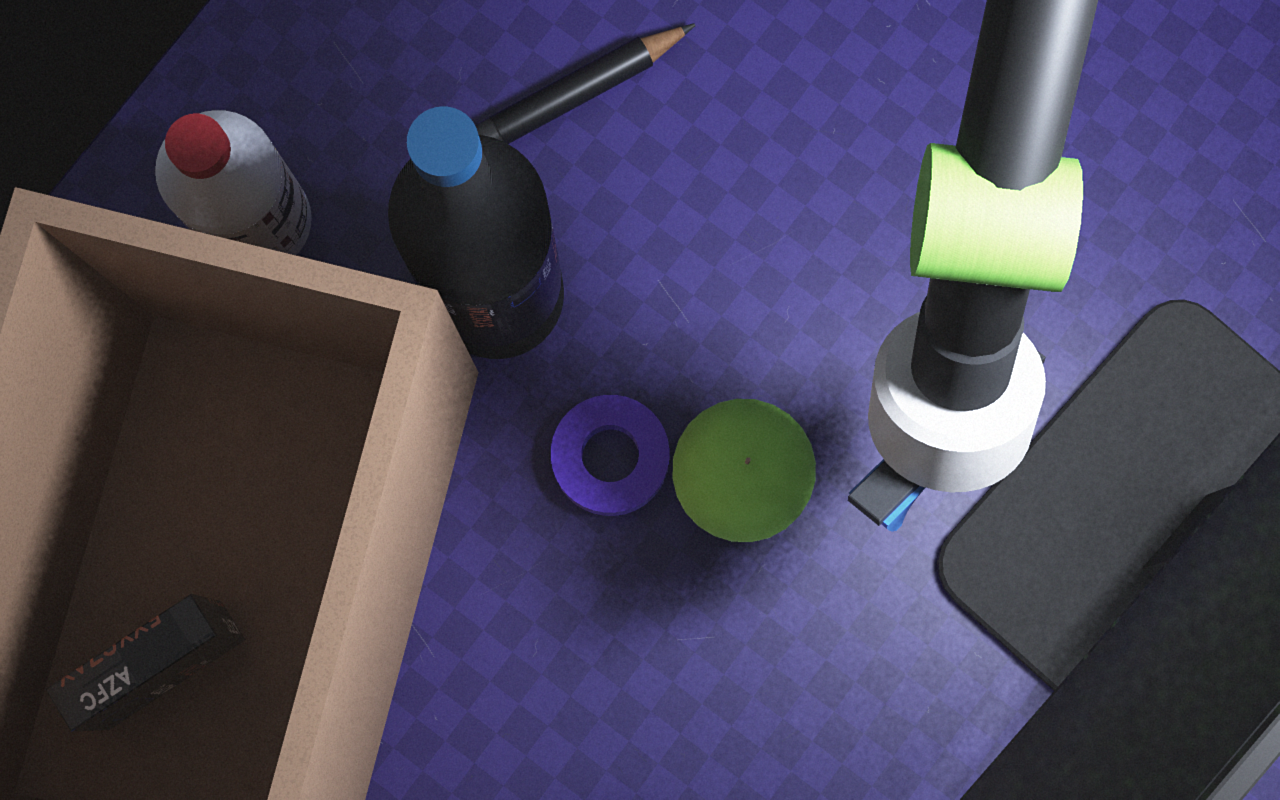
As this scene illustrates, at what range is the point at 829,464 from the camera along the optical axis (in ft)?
3.55

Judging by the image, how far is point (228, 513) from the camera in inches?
42.35

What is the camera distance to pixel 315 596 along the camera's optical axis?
1.07m

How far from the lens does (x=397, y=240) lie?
90.8cm

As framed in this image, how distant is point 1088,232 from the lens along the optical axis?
1103mm

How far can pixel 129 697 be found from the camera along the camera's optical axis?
100.0 cm

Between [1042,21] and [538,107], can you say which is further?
[538,107]

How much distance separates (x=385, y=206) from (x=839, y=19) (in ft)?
0.94

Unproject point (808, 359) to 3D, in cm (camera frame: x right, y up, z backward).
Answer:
(9.6, 2.3, -109.2)

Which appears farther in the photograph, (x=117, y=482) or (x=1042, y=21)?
(x=117, y=482)

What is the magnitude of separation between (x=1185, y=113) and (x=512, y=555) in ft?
1.52

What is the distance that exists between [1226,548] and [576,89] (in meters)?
0.46

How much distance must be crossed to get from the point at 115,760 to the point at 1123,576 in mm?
563

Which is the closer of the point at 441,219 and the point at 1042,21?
the point at 1042,21

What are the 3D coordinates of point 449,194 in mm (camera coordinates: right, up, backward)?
(-82, 88, -828)

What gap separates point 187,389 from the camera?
1087mm

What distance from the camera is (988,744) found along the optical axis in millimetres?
1058
